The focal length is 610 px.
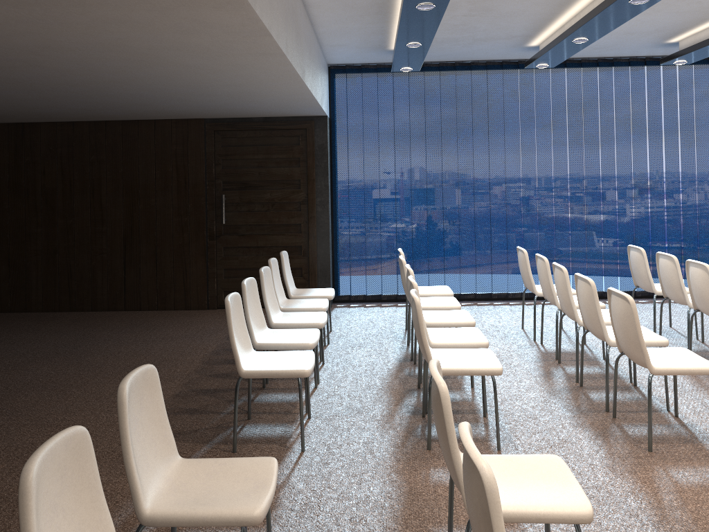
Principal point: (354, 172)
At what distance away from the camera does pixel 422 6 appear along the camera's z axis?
4.54 metres

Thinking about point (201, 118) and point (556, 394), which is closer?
point (556, 394)

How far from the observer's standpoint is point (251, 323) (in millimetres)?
4488

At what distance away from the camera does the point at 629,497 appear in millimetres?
3038

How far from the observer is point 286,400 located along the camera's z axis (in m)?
4.49

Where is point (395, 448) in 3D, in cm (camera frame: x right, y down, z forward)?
(24, 166, 365)

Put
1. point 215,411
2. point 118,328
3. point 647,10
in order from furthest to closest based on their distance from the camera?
point 118,328 → point 647,10 → point 215,411

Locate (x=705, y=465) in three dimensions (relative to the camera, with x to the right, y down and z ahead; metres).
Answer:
(1.94, 1.62, 3.36)

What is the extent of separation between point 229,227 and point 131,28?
4.83 m

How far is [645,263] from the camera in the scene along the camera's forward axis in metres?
6.00

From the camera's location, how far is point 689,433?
3771 mm

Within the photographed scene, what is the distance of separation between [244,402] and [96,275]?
4.20 meters

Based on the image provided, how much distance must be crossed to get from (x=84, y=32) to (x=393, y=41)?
3.95 m

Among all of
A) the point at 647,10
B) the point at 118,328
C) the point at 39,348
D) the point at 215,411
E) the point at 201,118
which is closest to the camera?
the point at 215,411

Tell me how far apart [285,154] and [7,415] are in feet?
14.2

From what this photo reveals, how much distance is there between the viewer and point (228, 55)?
4006 millimetres

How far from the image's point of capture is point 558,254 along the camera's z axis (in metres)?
7.87

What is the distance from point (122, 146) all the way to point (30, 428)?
4.38m

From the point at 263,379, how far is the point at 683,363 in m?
2.96

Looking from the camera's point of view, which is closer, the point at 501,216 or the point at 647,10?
the point at 647,10

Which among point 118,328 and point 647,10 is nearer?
point 647,10

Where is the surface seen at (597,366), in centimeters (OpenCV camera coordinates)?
(206, 165, 516)

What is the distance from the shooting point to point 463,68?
796 cm
